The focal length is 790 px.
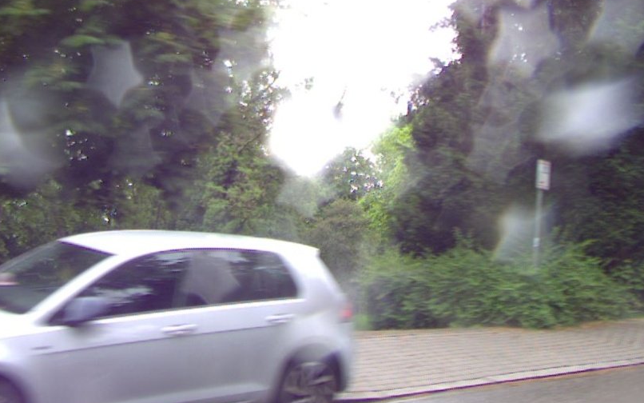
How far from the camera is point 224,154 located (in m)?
42.8

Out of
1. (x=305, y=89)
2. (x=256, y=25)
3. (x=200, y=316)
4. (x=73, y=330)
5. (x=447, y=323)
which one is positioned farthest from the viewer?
(x=305, y=89)

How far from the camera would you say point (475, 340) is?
11.0 metres

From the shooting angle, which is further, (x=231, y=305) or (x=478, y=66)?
(x=478, y=66)

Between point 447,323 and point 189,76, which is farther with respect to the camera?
point 447,323

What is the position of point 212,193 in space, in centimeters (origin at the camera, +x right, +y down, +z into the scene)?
(-544, -36, 3844)

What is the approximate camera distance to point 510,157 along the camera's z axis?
48.4 feet

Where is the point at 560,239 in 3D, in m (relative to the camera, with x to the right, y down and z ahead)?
(4.00, 0.64, 14.50)

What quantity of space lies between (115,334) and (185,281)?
0.69 metres

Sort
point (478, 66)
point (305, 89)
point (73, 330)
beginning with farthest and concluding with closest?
point (305, 89)
point (478, 66)
point (73, 330)

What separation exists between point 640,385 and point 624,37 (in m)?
6.25

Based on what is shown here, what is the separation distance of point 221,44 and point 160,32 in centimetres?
104

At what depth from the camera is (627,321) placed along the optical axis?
44.8 ft

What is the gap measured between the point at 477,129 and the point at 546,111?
2.94 metres

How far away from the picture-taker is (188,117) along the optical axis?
999 cm

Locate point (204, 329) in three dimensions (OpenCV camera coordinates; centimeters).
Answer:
(-86, 89, 566)

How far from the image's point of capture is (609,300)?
14.3 m

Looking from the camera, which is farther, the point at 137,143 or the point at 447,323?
the point at 447,323

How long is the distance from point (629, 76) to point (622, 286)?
11.8 ft

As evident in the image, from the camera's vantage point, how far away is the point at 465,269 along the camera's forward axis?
44.6ft

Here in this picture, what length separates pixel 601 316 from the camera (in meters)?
13.9

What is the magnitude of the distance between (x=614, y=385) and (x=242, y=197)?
36.3 meters

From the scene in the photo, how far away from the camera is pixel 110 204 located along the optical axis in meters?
17.4
